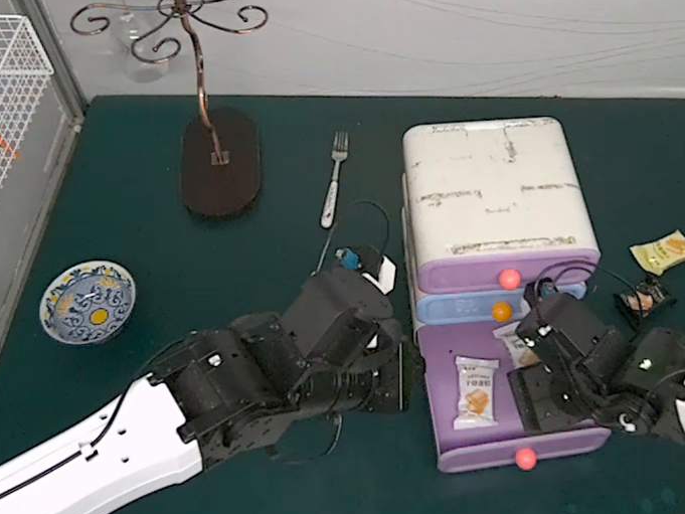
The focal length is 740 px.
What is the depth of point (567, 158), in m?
0.879
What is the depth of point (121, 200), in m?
1.094
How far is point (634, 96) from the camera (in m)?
1.279
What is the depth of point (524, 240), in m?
0.788
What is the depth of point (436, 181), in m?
0.846
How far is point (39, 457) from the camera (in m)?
0.455
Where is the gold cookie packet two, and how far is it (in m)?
(658, 257), 1.031 m
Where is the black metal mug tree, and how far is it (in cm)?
(219, 158), 112.9 cm
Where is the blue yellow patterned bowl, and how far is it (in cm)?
(88, 302), 97.5 cm
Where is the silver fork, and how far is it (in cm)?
(339, 149), 116.2 cm
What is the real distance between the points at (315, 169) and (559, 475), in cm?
55.4
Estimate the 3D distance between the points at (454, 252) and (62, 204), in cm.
64.8
